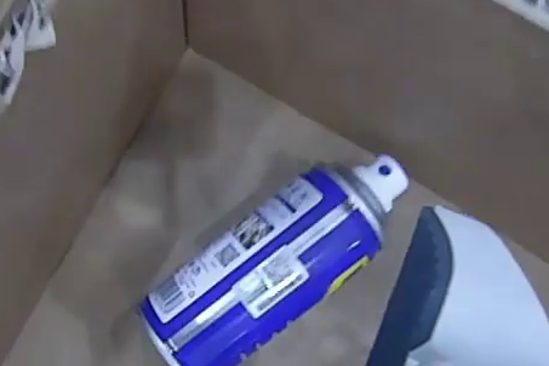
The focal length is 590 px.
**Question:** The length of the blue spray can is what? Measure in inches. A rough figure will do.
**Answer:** 5 inches

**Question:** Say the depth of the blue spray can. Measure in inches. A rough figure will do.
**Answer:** 9 inches

